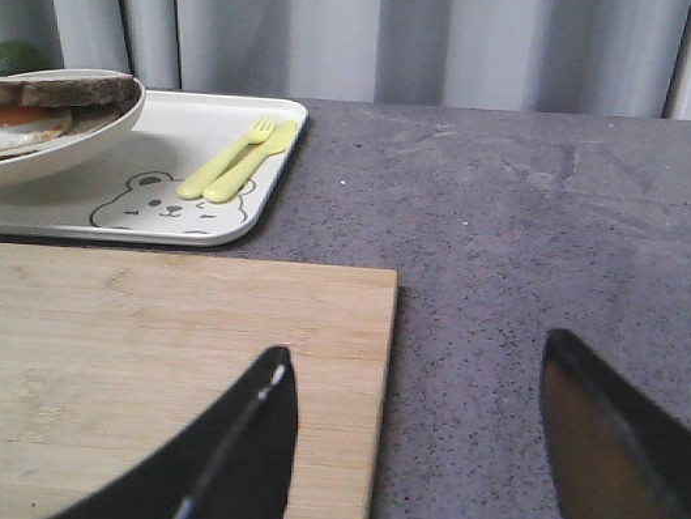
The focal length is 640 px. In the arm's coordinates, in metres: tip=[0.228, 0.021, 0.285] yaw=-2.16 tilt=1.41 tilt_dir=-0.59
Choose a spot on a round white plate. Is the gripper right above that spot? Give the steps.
Round white plate: pixel (73, 149)
Where the gripper would land: below the image
Gap right in the image ≈ -0.239 m
Gap up in the image ≈ 0.327 m
Image right, in the arm's axes = (cos(yaw), sin(yaw)) = (cos(-2.16), sin(-2.16)) = (-0.556, -0.831)
Image up, in the arm's axes = (-sin(yaw), cos(yaw)) = (0.831, -0.556)
Move = gap right * image right + gap up * image up = -0.239 * (-0.556, -0.831) + 0.327 * (0.831, -0.556) = (0.405, 0.017) m
New position = tip + move = (0.228, 0.021) + (0.405, 0.017) = (0.633, 0.038) m
Length of the move = sqrt(0.405^2 + 0.017^2) = 0.405 m
Lined up (within 0.02 m)? 0.405 >= 0.02, so no
